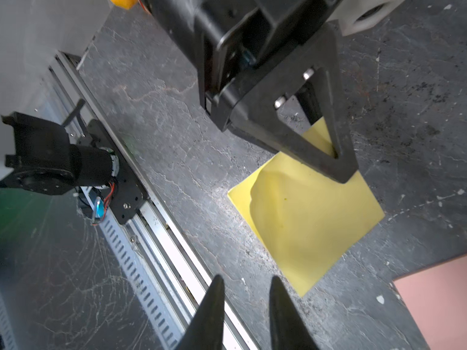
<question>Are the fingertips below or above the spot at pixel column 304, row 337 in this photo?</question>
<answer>above</answer>
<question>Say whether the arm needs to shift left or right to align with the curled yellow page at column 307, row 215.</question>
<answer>right</answer>
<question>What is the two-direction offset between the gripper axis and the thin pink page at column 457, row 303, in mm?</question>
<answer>201 mm right, 110 mm down</answer>
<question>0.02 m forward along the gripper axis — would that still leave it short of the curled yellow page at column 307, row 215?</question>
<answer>yes</answer>
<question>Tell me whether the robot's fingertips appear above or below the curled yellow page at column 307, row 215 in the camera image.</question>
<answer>below</answer>
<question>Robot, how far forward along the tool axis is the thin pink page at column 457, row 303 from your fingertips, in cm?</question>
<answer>6.2 cm</answer>
